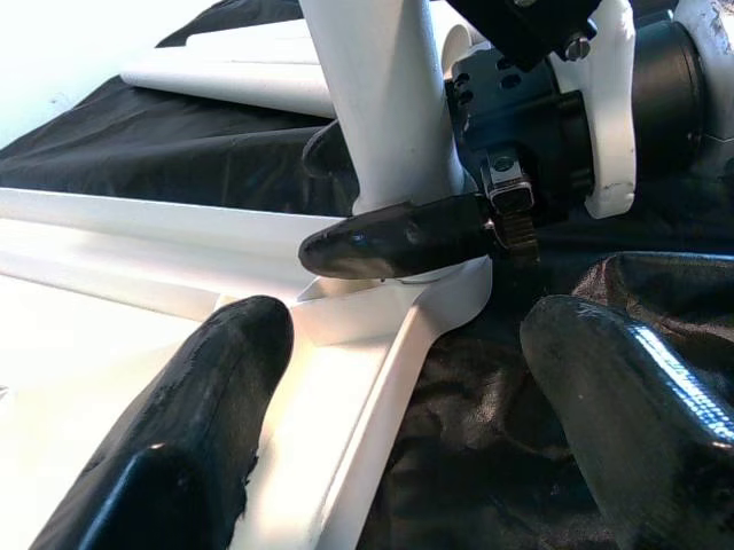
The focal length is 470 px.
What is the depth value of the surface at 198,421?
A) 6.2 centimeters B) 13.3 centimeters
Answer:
A
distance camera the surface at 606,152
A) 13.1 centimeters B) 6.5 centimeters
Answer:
A
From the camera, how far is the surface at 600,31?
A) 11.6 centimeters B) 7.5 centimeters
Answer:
A
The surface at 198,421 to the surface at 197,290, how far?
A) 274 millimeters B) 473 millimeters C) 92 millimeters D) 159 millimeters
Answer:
D
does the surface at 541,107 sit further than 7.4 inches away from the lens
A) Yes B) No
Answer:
B
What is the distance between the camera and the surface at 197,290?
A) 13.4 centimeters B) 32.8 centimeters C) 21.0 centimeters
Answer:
C
